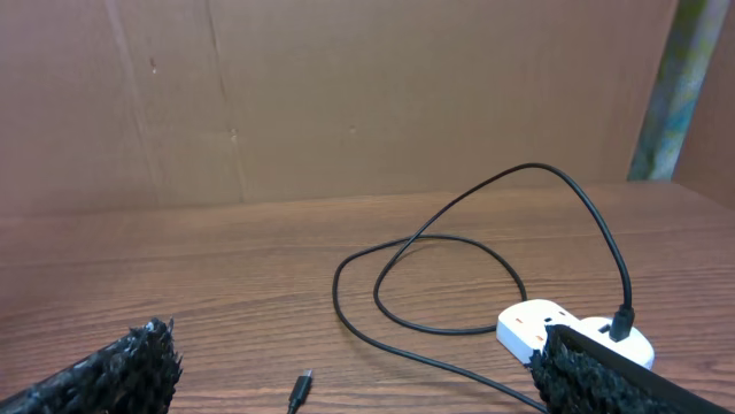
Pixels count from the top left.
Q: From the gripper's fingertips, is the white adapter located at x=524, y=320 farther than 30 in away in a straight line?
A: No
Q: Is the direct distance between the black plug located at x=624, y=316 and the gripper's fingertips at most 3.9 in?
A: No
